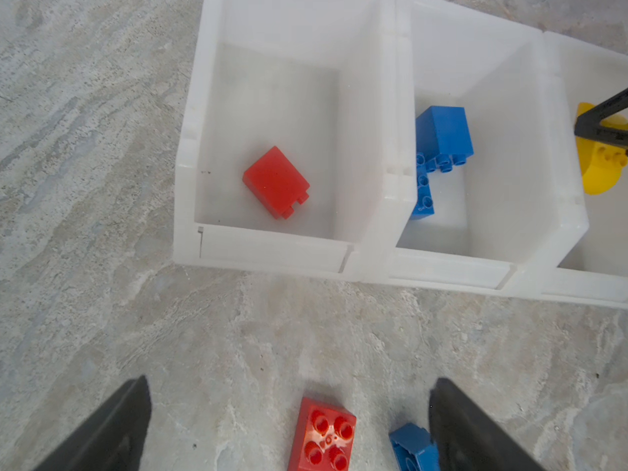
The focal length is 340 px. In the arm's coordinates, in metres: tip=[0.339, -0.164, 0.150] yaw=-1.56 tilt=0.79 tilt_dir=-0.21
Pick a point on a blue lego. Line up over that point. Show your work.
Blue lego: at (414, 449)
Going straight down, the gripper lands at: (239, 352)
Error right in the image ≈ 0.106 m
Error up in the image ≈ -0.053 m
Image right, in the arm's axes = (cos(yaw), sin(yaw)) = (cos(-1.56), sin(-1.56)) = (0.011, -1.000)
Image up, in the arm's axes = (-sin(yaw), cos(yaw)) = (1.000, 0.011)
Move = error right × image right + error up × image up = 0.106 × (0.011, -1.000) + (-0.053) × (1.000, 0.011) = (-0.052, -0.107) m
Target = tip + move = (0.339, -0.164) + (-0.052, -0.107) = (0.287, -0.271) m
Length of the move = √((-0.052)² + (-0.107)²) = 0.119 m
Lined up before moving (within 0.02 m)? 0.119 ≥ 0.02, so no
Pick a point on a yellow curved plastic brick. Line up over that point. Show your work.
Yellow curved plastic brick: at (603, 160)
Going straight down, the gripper lands at: (239, 352)
Error right in the image ≈ 0.255 m
Error up in the image ≈ 0.121 m
Image right, in the arm's axes = (cos(yaw), sin(yaw)) = (cos(-1.56), sin(-1.56)) = (0.011, -1.000)
Image up, in the arm's axes = (-sin(yaw), cos(yaw)) = (1.000, 0.011)
Move = error right × image right + error up × image up = 0.255 × (0.011, -1.000) + 0.121 × (1.000, 0.011) = (0.124, -0.254) m
Target = tip + move = (0.339, -0.164) + (0.124, -0.254) = (0.463, -0.418) m
Length of the move = √(0.124² + (-0.254)²) = 0.283 m
Lined up before moving (within 0.02 m)? 0.283 ≥ 0.02, so no
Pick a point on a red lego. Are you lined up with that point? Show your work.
Red lego: at (317, 470)
Going straight down, the gripper lands at: (239, 352)
Error right in the image ≈ 0.047 m
Error up in the image ≈ -0.061 m
Image right, in the arm's axes = (cos(yaw), sin(yaw)) = (cos(-1.56), sin(-1.56)) = (0.011, -1.000)
Image up, in the arm's axes = (-sin(yaw), cos(yaw)) = (1.000, 0.011)
Move = error right × image right + error up × image up = 0.047 × (0.011, -1.000) + (-0.061) × (1.000, 0.011) = (-0.060, -0.048) m
Target = tip + move = (0.339, -0.164) + (-0.060, -0.048) = (0.279, -0.212) m
Length of the move = √((-0.060)² + (-0.048)²) = 0.077 m
Lined up (within 0.02 m)? 0.077 ≥ 0.02, so no
